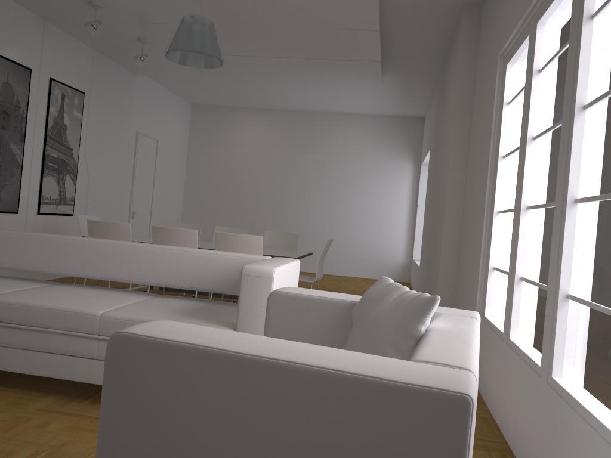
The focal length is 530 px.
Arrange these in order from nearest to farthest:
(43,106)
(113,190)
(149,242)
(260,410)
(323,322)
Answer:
(260,410) < (323,322) < (149,242) < (43,106) < (113,190)

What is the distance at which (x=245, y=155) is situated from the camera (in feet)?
38.6

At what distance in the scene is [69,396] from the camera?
2.99 metres

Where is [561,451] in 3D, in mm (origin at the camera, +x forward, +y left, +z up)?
(2075, -1003, -917)

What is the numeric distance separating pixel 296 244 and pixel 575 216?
16.2 feet

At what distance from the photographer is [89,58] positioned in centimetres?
763

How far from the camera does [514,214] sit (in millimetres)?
3229

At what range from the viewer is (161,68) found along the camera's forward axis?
27.8 ft

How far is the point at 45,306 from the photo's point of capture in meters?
2.91

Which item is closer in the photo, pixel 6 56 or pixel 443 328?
pixel 443 328

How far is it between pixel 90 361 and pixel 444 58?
6140mm

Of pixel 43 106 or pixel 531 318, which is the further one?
pixel 43 106

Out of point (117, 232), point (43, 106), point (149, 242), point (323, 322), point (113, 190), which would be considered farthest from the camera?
point (113, 190)

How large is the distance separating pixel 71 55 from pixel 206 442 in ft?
24.1

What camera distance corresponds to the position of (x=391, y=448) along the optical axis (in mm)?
952

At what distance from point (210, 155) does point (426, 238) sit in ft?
19.5

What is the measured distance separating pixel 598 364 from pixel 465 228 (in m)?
3.34

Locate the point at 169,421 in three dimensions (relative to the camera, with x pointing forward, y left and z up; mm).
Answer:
(1099, 282, -423)

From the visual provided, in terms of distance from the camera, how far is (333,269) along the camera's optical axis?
1141 centimetres

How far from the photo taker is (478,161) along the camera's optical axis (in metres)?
4.75

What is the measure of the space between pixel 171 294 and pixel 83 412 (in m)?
4.10

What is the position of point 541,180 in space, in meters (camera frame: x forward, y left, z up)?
(2.86, -1.28, 0.20)

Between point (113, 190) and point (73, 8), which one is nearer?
point (73, 8)
